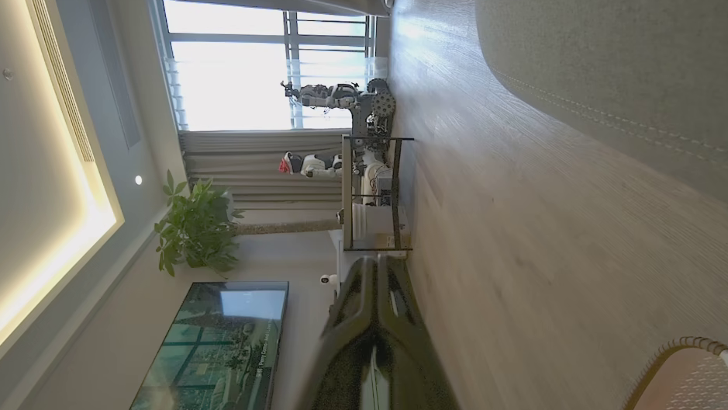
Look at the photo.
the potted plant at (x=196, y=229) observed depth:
309 centimetres
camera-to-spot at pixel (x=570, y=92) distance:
29 centimetres
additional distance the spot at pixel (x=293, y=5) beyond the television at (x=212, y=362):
94 centimetres
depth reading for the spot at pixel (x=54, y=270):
283 centimetres
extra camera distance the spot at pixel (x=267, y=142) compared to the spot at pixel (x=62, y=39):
98 centimetres
